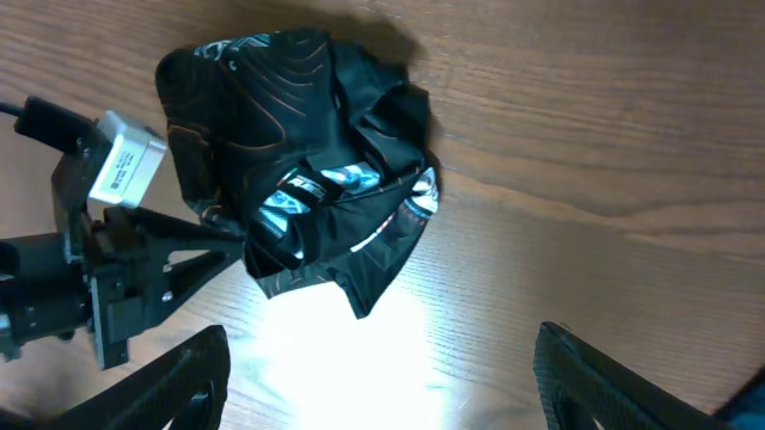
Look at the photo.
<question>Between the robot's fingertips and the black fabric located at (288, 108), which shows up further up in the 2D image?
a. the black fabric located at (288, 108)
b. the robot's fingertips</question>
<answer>a. the black fabric located at (288, 108)</answer>
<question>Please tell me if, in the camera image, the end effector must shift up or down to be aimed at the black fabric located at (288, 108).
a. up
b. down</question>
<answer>a. up</answer>
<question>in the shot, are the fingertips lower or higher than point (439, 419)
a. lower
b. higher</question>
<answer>b. higher</answer>
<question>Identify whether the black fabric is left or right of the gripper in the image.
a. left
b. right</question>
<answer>a. left</answer>
